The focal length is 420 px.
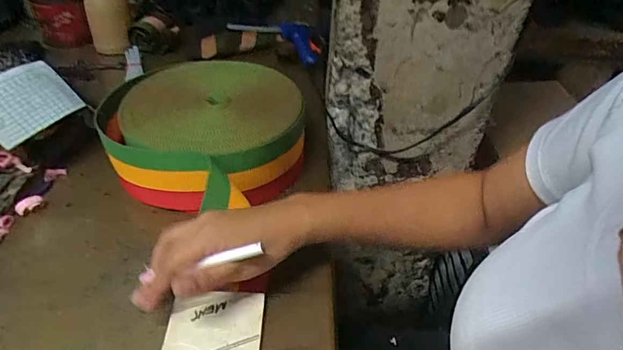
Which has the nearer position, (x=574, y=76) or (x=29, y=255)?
(x=29, y=255)

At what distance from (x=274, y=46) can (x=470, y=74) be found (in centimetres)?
40.2

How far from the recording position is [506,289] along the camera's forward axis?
0.23 m

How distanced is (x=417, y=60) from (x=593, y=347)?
1.234 ft

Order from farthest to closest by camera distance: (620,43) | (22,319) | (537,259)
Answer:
(620,43), (22,319), (537,259)

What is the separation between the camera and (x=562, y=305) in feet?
0.65

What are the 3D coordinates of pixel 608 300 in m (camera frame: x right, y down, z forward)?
(0.127, 0.054, 0.182)

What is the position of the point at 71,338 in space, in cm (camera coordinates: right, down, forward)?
(-19.8, 13.5, 35.0)

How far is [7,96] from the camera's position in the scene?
0.46 m

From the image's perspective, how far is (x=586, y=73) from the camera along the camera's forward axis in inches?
37.39

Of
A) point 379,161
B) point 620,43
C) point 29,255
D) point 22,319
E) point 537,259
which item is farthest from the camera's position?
point 620,43

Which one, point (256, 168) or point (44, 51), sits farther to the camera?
point (44, 51)

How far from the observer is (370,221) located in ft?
1.26

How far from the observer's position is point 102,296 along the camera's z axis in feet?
1.26

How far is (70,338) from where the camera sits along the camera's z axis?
35.0cm

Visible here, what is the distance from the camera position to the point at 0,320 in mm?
361

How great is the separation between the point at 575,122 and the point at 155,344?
36.1 cm

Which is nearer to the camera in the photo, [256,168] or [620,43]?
[256,168]

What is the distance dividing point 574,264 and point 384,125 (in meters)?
0.37

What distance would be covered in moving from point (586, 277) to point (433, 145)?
388mm

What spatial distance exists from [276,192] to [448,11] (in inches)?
10.69

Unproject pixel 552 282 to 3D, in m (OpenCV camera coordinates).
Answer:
(0.119, 0.053, 0.209)

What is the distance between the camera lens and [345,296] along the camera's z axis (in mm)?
805
